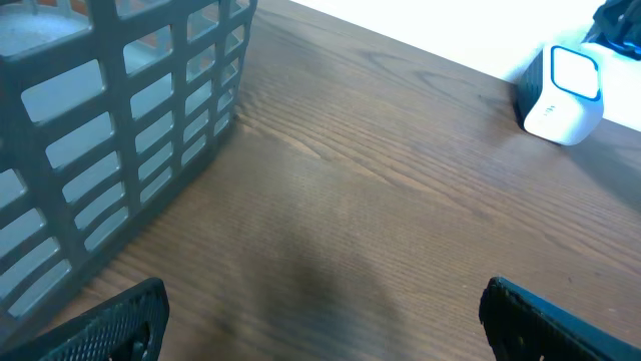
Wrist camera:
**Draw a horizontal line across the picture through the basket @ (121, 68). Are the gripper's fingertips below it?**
Yes.

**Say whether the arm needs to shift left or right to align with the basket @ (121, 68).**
Left.

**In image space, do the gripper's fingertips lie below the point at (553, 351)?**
No.

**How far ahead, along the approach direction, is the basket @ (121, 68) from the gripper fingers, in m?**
Approximately 0.054 m.

